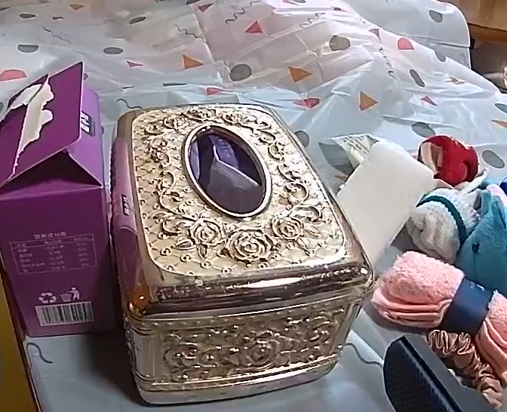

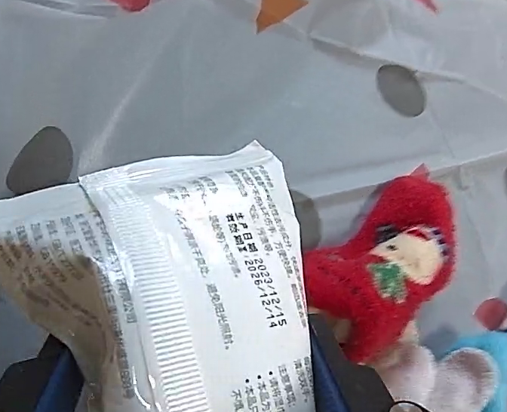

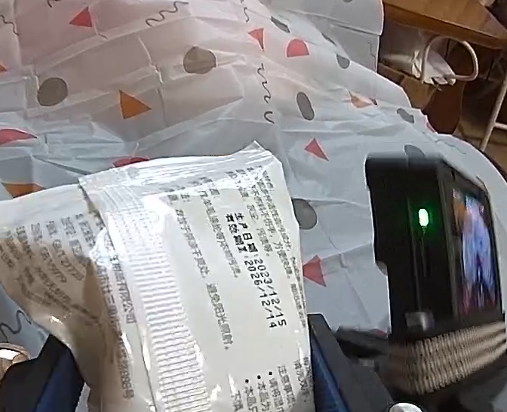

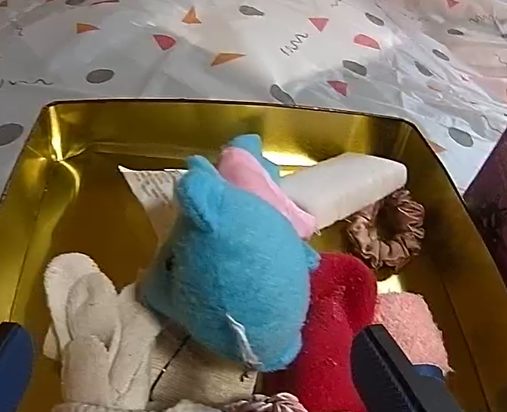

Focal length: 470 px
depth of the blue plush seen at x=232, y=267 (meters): 0.165
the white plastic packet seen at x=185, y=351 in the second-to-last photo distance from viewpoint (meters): 0.095
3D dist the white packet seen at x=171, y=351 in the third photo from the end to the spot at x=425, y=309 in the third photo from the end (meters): 0.149
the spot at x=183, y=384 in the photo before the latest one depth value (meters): 0.092
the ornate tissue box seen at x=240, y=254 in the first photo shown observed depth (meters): 0.212
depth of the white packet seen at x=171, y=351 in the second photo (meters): 0.091
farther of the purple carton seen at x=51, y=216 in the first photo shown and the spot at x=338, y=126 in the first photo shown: spot at x=338, y=126 in the first photo shown
